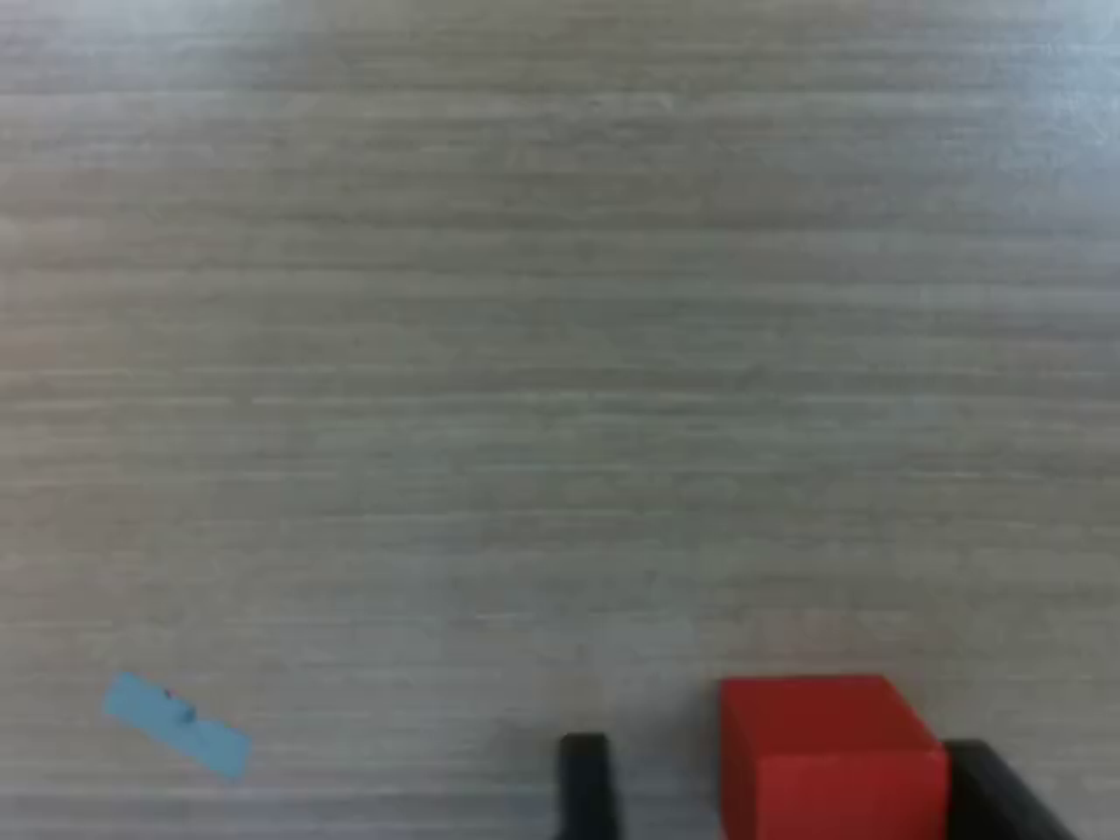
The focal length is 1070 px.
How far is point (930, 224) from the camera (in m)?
0.151
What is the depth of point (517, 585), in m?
0.161
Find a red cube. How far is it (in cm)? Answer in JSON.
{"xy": [830, 760], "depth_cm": 13.9}
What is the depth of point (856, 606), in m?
0.163
